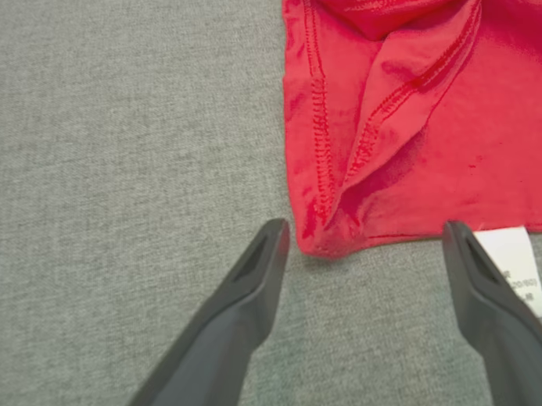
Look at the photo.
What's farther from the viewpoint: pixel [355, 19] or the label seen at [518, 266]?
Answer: Pixel [355, 19].
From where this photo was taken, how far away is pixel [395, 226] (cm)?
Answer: 13.0 cm.
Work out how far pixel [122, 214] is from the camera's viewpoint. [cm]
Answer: 14.7 cm.
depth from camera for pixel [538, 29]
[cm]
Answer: 16.1 cm.
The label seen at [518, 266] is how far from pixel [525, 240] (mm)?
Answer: 11 mm.
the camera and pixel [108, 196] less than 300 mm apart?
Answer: Yes.
